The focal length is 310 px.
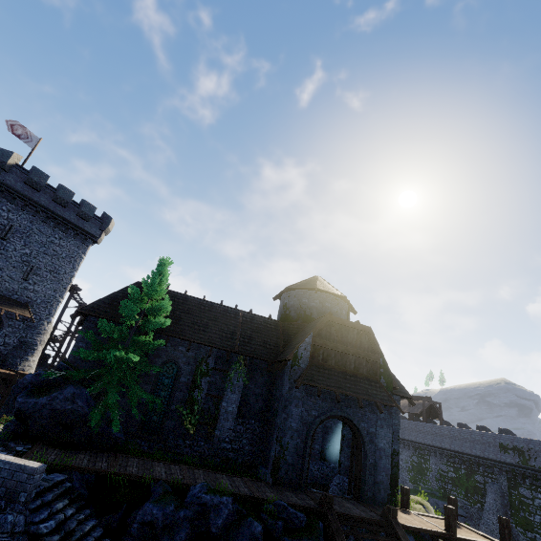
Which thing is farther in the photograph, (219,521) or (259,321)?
(259,321)

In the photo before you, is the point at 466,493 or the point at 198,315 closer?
the point at 198,315

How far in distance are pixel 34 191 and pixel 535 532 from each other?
55.5 meters

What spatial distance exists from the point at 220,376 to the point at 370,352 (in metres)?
9.23

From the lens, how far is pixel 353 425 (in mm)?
17012

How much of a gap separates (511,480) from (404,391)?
73.2ft

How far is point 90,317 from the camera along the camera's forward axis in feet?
58.3

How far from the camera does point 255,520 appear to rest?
1071 centimetres

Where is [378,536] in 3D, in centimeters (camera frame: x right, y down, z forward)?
(424, 1053, 1245)

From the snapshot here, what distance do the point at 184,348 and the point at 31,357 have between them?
751 inches

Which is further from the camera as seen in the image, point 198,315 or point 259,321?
point 259,321

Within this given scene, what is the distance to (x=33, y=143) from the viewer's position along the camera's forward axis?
29.3 metres

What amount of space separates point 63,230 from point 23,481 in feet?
93.2

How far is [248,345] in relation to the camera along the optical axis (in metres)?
19.7

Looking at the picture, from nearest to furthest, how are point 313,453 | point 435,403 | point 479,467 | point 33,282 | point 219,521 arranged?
point 219,521 < point 313,453 < point 33,282 < point 479,467 < point 435,403

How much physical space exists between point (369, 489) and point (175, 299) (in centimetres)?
1544

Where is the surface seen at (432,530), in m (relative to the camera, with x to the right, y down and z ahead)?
(7.00, 11.26, 13.70)

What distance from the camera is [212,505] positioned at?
34.8ft

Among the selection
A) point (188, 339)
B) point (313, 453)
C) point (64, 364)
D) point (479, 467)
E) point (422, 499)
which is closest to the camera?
point (64, 364)

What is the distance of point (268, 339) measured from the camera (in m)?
20.7

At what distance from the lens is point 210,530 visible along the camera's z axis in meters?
10.4

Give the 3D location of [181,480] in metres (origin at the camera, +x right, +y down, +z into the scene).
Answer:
(-3.42, 8.02, 11.77)

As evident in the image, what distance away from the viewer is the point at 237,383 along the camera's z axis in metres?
18.7
